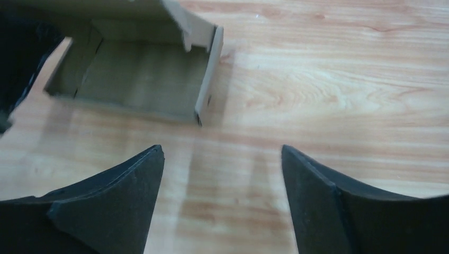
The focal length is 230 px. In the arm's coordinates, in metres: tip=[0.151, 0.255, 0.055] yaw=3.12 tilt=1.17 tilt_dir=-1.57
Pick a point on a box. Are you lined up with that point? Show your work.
Box: pixel (139, 62)
Spot straight below the gripper: (219, 162)
Gap right in the image ≈ -0.075 m
Gap up in the image ≈ 0.093 m
Image right, in the arm's axes = (cos(yaw), sin(yaw)) = (cos(3.12), sin(3.12)) = (-1.000, 0.022)
Image up, in the arm's axes = (-sin(yaw), cos(yaw)) = (-0.022, -1.000)
Move = gap right × image right + gap up × image up = -0.075 × (-1.000, 0.022) + 0.093 × (-0.022, -1.000) = (0.073, -0.095) m
Goal = tip + move = (0.151, 0.255) + (0.073, -0.095) = (0.224, 0.160) m
Length of the move = √(0.073² + (-0.095)²) = 0.120 m
Lined up (within 0.02 m)? 0.120 ≥ 0.02, so no
